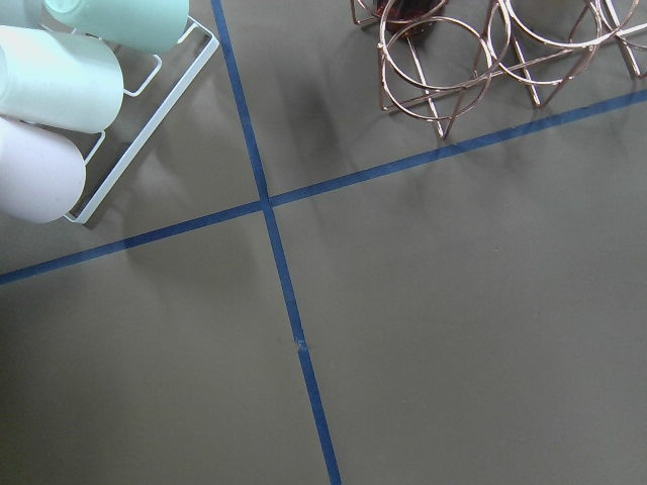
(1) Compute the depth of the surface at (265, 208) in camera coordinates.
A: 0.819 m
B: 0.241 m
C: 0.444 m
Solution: C
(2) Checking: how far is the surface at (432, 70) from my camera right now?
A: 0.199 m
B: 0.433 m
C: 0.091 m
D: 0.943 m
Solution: B
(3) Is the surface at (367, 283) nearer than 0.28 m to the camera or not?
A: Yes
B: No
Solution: B
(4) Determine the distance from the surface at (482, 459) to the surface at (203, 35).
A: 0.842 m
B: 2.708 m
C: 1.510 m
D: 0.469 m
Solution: D
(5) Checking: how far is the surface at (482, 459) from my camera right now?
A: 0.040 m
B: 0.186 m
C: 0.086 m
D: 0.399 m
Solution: D
